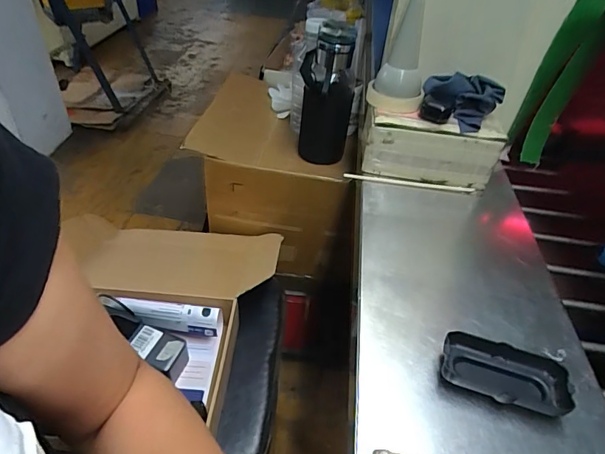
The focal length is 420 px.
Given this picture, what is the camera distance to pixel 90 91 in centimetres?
248.7

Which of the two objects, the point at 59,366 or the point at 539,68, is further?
the point at 539,68

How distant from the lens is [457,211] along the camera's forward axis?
0.665 metres

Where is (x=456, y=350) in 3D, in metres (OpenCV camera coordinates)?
(0.151, 0.121, 0.407)

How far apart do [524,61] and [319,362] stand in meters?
0.907

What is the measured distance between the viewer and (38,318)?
0.185m

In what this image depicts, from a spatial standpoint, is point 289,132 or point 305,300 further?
point 305,300

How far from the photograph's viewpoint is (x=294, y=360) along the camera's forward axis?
1.233 meters

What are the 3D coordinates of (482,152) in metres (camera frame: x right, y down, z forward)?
(0.258, -0.106, 0.595)

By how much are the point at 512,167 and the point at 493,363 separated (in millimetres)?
483

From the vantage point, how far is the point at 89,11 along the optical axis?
2.231 m

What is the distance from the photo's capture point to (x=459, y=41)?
1.927ft

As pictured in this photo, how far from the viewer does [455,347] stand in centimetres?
40.7

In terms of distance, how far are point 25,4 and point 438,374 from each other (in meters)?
2.062

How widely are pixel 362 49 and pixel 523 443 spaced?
114.0 centimetres

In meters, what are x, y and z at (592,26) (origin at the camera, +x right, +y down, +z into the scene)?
(0.405, -0.281, 0.581)

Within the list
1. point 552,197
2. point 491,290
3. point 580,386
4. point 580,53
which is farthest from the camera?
point 552,197

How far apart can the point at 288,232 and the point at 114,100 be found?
1.789 m

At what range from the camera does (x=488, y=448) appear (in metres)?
0.351

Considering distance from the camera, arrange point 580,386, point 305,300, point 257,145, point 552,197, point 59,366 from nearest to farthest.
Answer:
point 59,366, point 580,386, point 552,197, point 257,145, point 305,300

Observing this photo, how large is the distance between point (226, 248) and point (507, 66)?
590mm

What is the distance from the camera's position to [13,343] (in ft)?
0.588

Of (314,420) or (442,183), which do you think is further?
(314,420)
